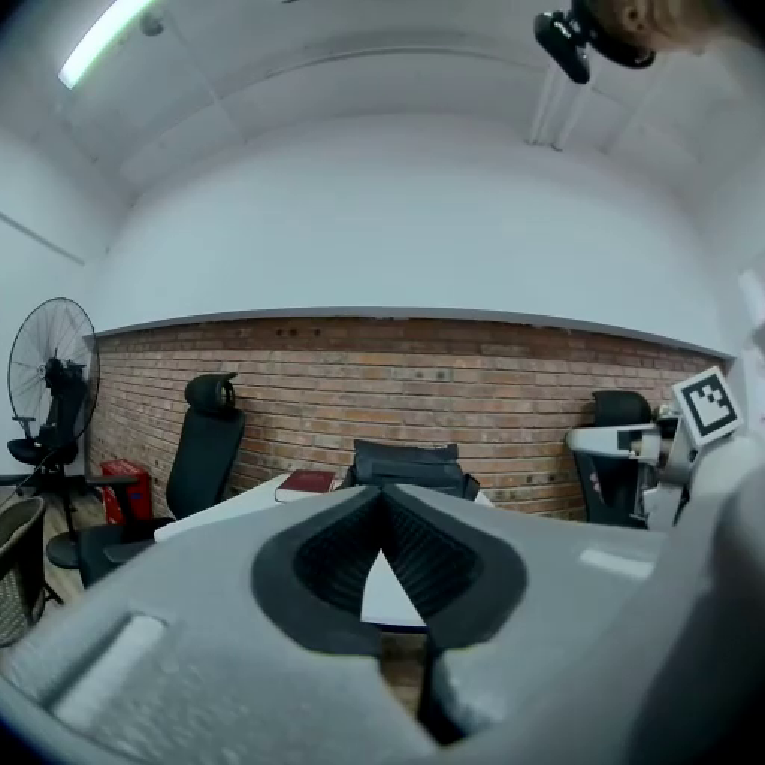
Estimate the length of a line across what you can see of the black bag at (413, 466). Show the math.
True size ≈ 31.0 cm
Edges: (352, 460), (465, 472)
Size in the image = √((465 - 352)² + (472 - 460)²) = 114 px
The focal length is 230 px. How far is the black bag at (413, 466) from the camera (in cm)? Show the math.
Depth = focal length · true size / size in the image = 230 · 31.0 / 114 = 62.5 cm
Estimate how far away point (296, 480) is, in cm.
70.7
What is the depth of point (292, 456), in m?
0.885
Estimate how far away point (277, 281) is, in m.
0.864
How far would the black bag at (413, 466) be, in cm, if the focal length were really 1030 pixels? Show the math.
Depth = focal length · true size / size in the image = 1030 · 31.0 / 114 = 280.1 cm
